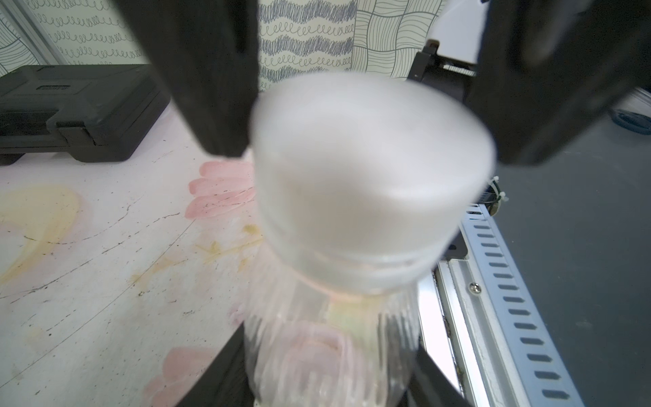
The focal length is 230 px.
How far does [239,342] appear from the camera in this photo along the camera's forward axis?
0.07 m

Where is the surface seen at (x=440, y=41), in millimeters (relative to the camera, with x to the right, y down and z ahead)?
(93, -114, 178)

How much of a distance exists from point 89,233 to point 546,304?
489mm

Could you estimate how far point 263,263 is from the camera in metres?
0.06

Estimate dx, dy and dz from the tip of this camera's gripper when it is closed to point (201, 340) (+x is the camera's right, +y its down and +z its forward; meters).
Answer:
(-0.104, 0.066, 0.103)

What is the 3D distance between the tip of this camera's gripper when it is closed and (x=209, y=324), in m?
0.16

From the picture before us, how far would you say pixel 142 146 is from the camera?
0.36m

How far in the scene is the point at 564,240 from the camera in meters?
0.26

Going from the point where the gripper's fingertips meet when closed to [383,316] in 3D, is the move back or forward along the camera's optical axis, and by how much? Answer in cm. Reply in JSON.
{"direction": "back", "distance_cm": 3.9}

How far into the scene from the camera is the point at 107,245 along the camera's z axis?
0.834 feet

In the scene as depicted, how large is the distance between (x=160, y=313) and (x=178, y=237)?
7.8 centimetres

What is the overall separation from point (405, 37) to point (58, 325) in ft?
2.06

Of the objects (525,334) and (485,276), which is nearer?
(525,334)

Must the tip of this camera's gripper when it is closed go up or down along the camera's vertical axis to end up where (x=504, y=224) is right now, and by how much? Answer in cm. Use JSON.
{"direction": "up", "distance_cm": 2.1}

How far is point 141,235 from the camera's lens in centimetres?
26.3

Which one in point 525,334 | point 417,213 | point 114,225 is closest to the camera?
point 417,213

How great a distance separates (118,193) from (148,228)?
3.28 inches

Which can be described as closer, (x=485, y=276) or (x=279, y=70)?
(x=485, y=276)

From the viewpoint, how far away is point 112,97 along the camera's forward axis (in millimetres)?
330

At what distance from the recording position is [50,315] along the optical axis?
209mm

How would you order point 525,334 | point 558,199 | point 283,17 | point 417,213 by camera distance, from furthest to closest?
point 283,17, point 558,199, point 525,334, point 417,213

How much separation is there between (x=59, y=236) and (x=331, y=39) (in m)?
0.52

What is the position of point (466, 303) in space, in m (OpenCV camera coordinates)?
(0.139, 0.094, 0.218)

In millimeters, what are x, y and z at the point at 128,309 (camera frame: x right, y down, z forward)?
(-180, 98, 213)

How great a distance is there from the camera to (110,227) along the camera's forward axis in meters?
0.27

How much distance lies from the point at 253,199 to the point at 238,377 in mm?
246

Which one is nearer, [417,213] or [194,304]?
[417,213]
